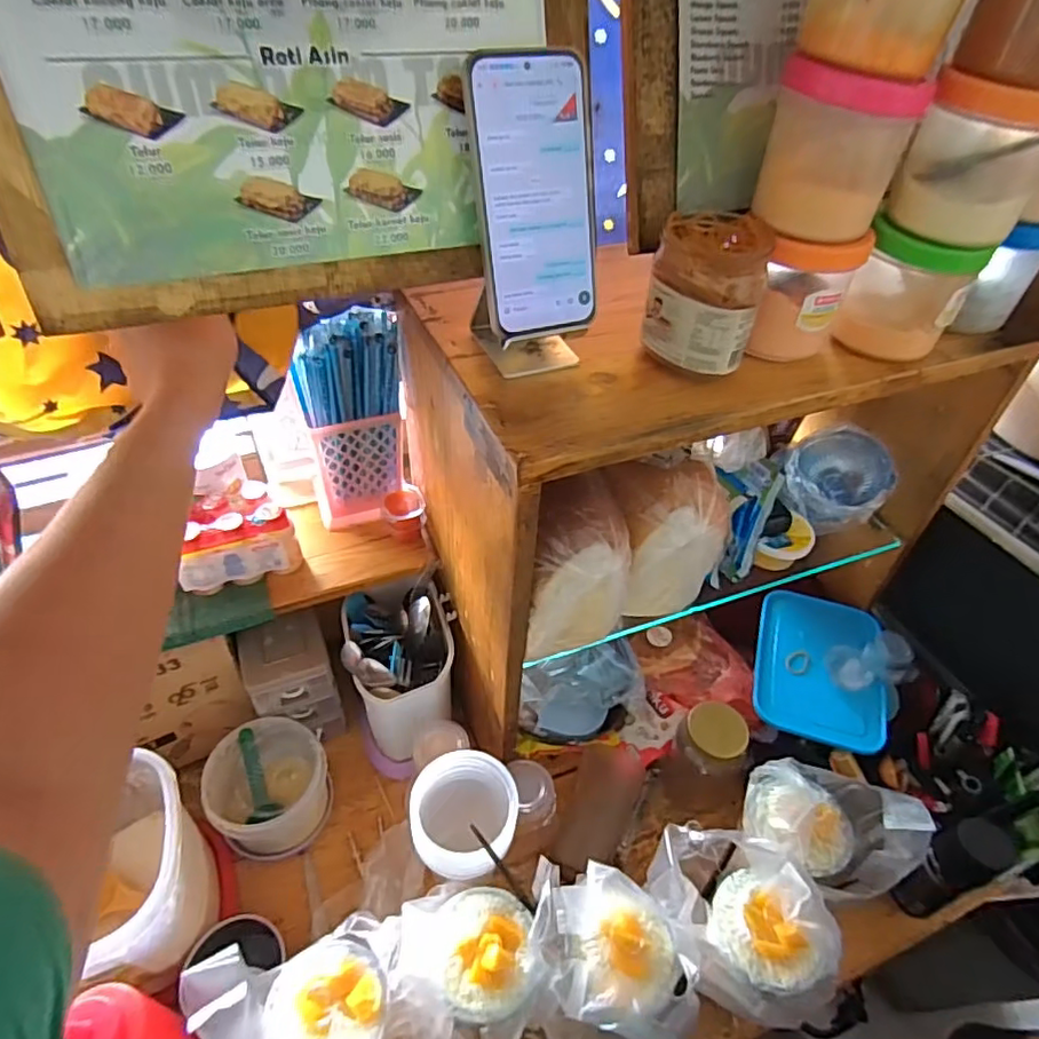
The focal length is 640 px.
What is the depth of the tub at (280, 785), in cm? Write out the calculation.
Edges: (265, 717), (265, 859)
True size across the line of sight ≈ 15.3 cm
Size in pixels = 859 - 717 = 142 px
Depth = focal length · true size / size in pixels = 640 · 15.3 / 142 = 69.0 cm
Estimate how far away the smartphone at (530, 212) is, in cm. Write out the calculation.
Edges: (524, 48), (553, 334)
True size across the line of sight ≈ 18.8 cm
Size in pixels = √((553 - 524)² + (334 - 48)²) = 287 px
Depth = focal length · true size / size in pixels = 640 · 18.8 / 287 = 41.9 cm
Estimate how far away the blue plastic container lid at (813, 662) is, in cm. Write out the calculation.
Edges: (826, 600), (826, 745)
True size across the line of sight ≈ 16.8 cm
Size in pixels = 745 - 600 = 145 px
Depth = focal length · true size / size in pixels = 640 · 16.8 / 145 = 74.2 cm
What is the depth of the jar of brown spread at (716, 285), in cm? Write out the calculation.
Edges: (722, 213), (687, 372)
True size across the line of sight ≈ 11.6 cm
Size in pixels = √((722 - 687)² + (372 - 213)²) = 163 px
Depth = focal length · true size / size in pixels = 640 · 11.6 / 163 = 45.5 cm
